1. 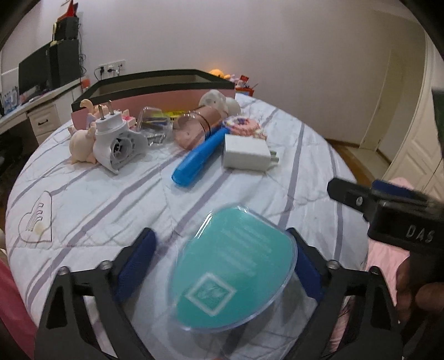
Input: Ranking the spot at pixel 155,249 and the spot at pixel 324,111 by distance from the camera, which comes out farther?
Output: The spot at pixel 324,111.
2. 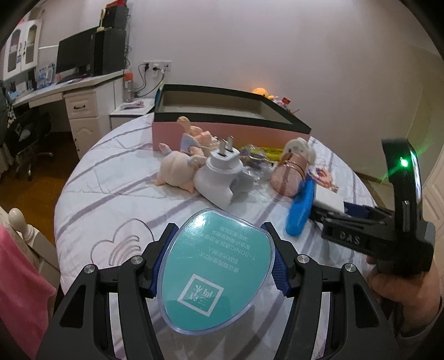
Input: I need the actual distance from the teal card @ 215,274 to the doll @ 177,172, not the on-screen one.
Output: About 124 mm apart.
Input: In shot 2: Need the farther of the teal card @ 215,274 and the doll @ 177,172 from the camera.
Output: Probably the doll.
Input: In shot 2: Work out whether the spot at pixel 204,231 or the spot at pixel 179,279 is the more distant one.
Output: The spot at pixel 204,231, it's more distant.
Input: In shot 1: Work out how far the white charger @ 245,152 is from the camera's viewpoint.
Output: 171 mm from the camera.
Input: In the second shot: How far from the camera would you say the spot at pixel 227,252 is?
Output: The spot at pixel 227,252 sits about 80 mm away.
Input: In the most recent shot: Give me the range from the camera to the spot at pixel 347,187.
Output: 258 mm or so.
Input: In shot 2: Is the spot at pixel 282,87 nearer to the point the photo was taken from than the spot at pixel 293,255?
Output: no
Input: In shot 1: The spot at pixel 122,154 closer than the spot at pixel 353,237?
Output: no
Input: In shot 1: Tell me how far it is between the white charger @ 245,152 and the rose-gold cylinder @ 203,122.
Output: Approximately 60 mm.
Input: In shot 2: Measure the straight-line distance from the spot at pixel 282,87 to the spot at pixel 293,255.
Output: ~1558 mm
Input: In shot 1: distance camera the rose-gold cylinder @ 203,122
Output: Somewhere near 183 mm.
